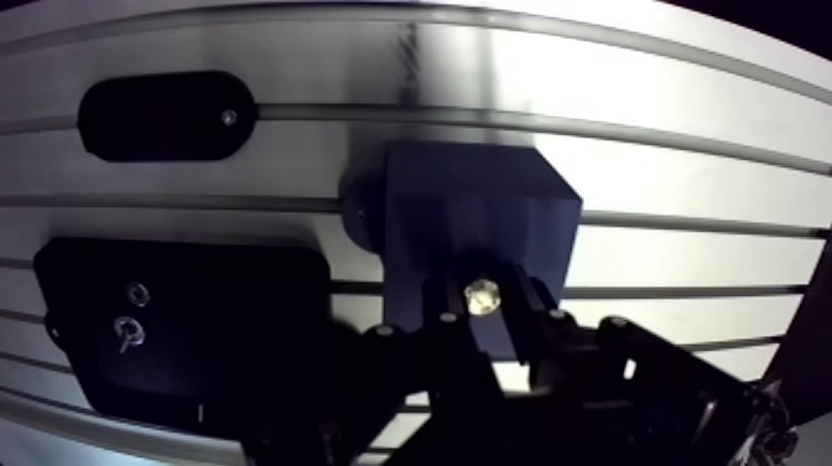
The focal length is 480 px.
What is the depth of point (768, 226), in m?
0.258
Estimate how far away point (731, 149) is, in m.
0.234
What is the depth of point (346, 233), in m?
0.244
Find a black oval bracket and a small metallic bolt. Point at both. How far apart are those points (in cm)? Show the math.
Black oval bracket: pixel (180, 115), depth: about 21.2 cm
Small metallic bolt: pixel (483, 290), depth: about 17.3 cm
Difference in the image plane: about 16.0 cm
Depth difference = 21.2 - 17.3 = 3.9 cm
Straight-line distance = sqrt(difference in the image plane^2 + depth difference^2) = sqrt(16.0^2 + 3.9^2) = 16.5 cm
